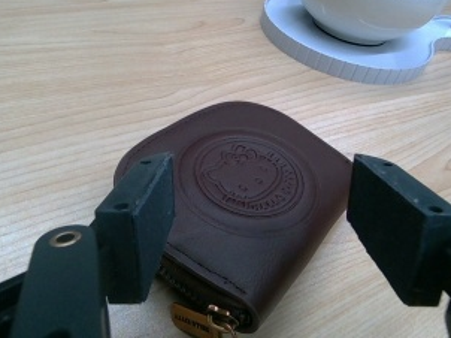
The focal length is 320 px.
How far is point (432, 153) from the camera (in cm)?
22.2
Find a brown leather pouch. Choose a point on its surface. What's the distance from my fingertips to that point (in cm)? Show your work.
Where the fingertips would meet: pixel (261, 177), depth ≈ 11.2 cm
Brown leather pouch: pixel (263, 177), depth ≈ 14.5 cm
Forward = object depth - fingertip depth = 14.5 - 11.2 = 3.3 cm
Right of the fingertips ≈ 0.4 cm
Down from the fingertips ≈ 0.2 cm
Total distance = √(forward² + right² + down²) = √(3.3² + 0.4² + 0.2²) = 3.3 cm
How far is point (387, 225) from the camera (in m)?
0.081
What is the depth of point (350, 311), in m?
0.139
